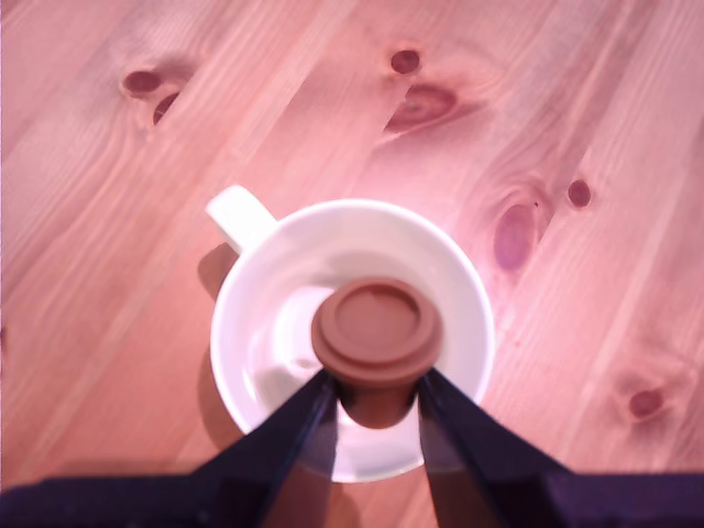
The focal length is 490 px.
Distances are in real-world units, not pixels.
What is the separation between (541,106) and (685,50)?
9.2 cm

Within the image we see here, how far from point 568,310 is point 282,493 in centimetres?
19.3

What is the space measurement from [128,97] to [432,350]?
20.4 cm

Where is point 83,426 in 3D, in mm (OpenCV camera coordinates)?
(-112, 65, 206)

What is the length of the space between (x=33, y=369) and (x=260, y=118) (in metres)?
0.149

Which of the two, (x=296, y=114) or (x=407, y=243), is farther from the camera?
(x=296, y=114)

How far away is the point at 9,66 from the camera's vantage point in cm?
23.5

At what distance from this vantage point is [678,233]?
9.67 inches

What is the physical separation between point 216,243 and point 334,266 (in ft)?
0.216

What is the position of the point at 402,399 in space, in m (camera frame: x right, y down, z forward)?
(0.011, 0.032, 0.120)

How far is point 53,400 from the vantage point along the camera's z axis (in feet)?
0.679

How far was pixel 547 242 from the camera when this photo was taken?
0.239 m

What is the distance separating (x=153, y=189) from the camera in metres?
0.229

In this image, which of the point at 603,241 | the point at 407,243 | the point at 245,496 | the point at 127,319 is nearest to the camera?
the point at 245,496

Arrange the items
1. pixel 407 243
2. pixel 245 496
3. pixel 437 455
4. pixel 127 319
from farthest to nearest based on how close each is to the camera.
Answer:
1. pixel 127 319
2. pixel 407 243
3. pixel 437 455
4. pixel 245 496

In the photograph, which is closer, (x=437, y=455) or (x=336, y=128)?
(x=437, y=455)

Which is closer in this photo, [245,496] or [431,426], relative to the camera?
[245,496]

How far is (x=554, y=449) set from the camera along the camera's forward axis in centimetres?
21.9

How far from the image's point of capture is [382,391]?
11.2 centimetres

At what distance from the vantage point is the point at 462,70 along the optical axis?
25.5 centimetres

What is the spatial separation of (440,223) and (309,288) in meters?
0.071

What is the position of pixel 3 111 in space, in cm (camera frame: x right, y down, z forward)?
(-16.3, -7.3, 23.0)

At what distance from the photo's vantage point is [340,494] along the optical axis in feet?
0.685
